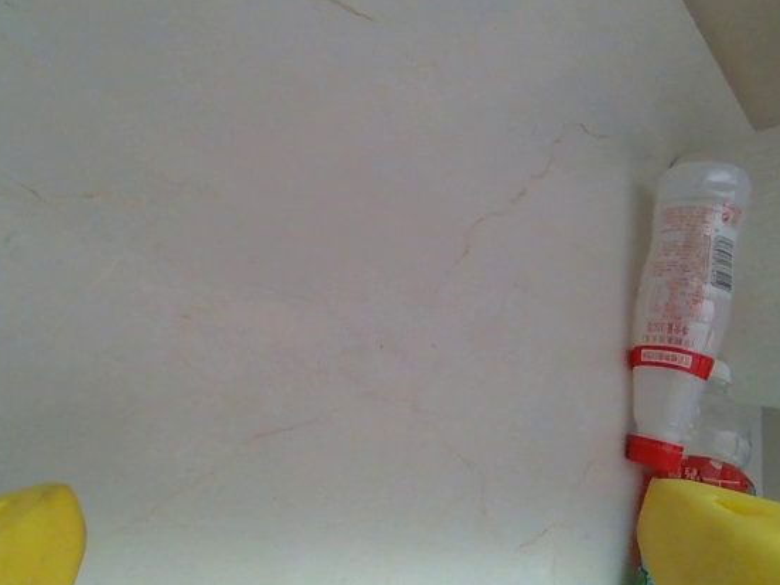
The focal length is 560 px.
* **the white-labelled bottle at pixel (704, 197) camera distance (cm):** 35.8
